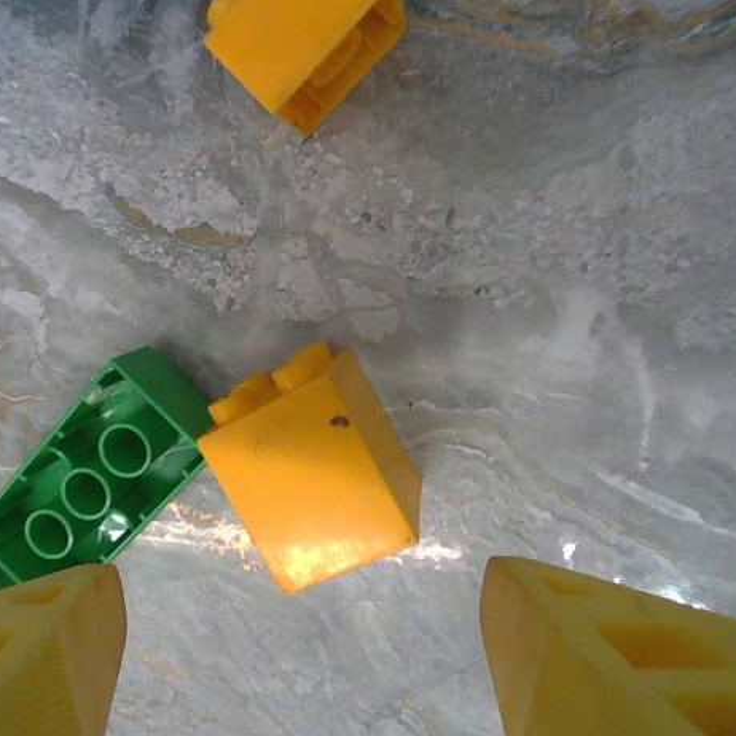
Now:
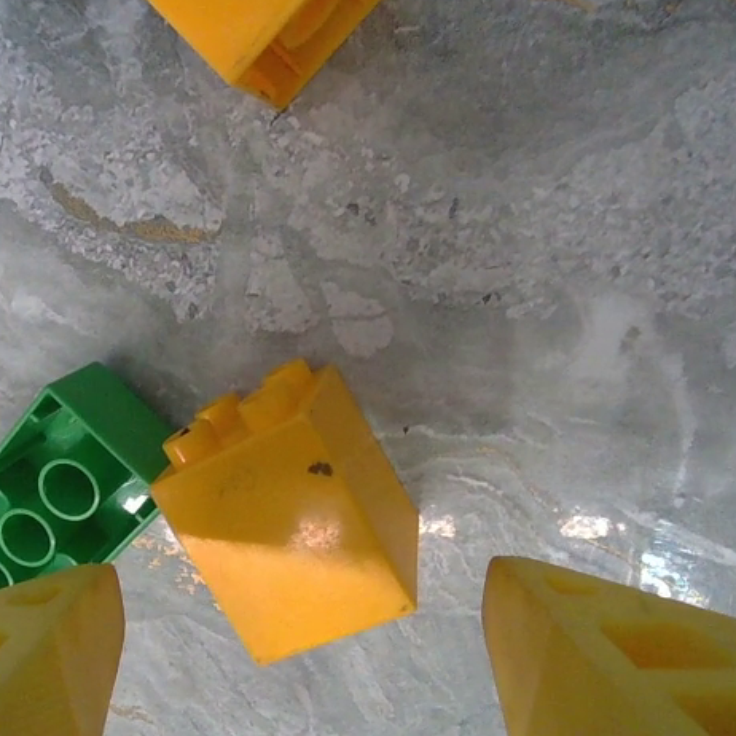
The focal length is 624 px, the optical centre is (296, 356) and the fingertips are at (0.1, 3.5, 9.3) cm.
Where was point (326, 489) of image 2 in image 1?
[344, 439]
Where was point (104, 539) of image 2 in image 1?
[148, 499]
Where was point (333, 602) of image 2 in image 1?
[350, 538]
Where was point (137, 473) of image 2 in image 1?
[185, 433]
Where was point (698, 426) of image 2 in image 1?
[657, 399]
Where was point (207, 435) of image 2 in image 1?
[245, 398]
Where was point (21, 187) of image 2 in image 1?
[88, 199]
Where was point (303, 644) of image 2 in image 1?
[325, 573]
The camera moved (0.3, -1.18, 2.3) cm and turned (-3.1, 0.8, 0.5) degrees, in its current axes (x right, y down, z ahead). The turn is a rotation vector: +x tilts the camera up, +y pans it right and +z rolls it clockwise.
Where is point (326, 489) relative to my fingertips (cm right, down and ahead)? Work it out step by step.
Match in image 1: (344, 439)
Lens distortion: small
Without the rotation = (344, 439) rotated by (3.1, -0.8, -0.5) degrees = (336, 404)
Shift in y = 404 - 489 = -85 px
Pixels from centre = 404 - 356 = 48 px
Depth = (focal length × move down - pixels from centre × move ahead) / shift = (624 × (-1.18) - 48 × 2.3) / (-85) = (-736.32 - 110.4) / (-85) = -846.72 / (-85) = 10.0 cm
Right of the camera = (x - centre x) × depth / focal length = (326 - 296) × 10.0 / 624 = 0.5 cm
Down from the camera = (y - centre y) × depth / focal length = (489 - 356) × 10.0 / 624 = 2.1 cm
From the fingertips = (right, down, depth) - fingertips = (0.5, 2.1, 10.0) - (0.1, 3.5, 9.3) = (0.4, -1.4, 0.7) cm
Would closing now pinch that exact spot? maybe
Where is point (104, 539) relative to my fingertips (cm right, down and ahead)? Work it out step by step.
Match in image 1: (148, 499)
Lens distortion: small
Without the rotation = (148, 499) rotated by (3.1, -0.8, -0.5) degrees = (142, 466)
Shift in y = 466 - 539 = -73 px
Pixels from centre = 466 - 356 = 110 px
Depth = (focal length × move down - pixels from centre × move ahead) / shift = (624 × (-1.18) - 110 × 2.3) / (-73) = (-736.32 - 253) / (-73) = -989.32 / (-73) = 13.6 cm
Right of the camera = (x - centre x) × depth / focal length = (104 - 296) × 13.6 / 624 = -4.2 cm
Down from the camera = (y - centre y) × depth / focal length = (539 - 356) × 13.6 / 624 = 4.0 cm
From the fingertips = (right, down, depth) - fingertips = (-4.2, 4.0, 13.6) - (0.1, 3.5, 9.3) = (-4.3, 0.5, 4.3) cm
Would closing now pinch that exact spot? no
